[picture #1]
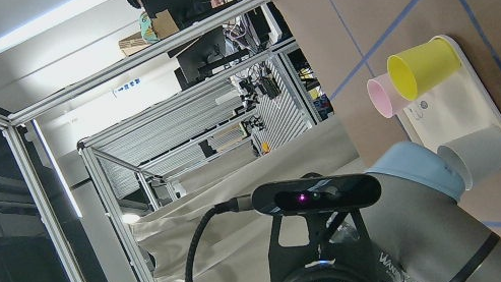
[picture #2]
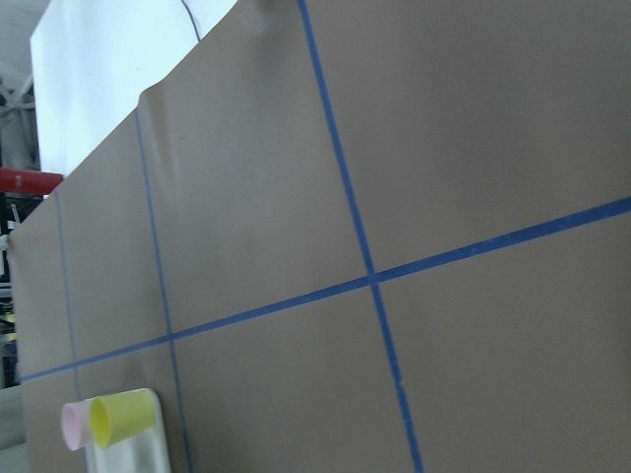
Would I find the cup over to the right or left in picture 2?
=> left
